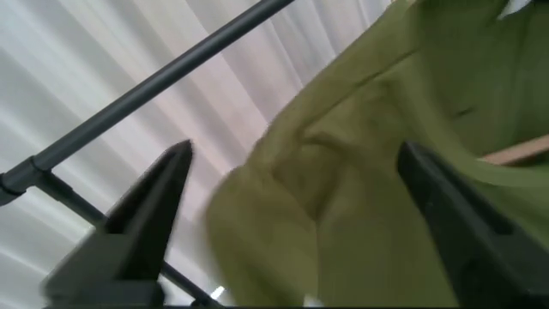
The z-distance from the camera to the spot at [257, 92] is 112.4 cm.
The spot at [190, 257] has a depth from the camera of 129.2 cm.
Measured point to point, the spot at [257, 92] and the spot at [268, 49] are 17.0 cm apart.
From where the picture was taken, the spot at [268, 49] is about 106.2 cm away.
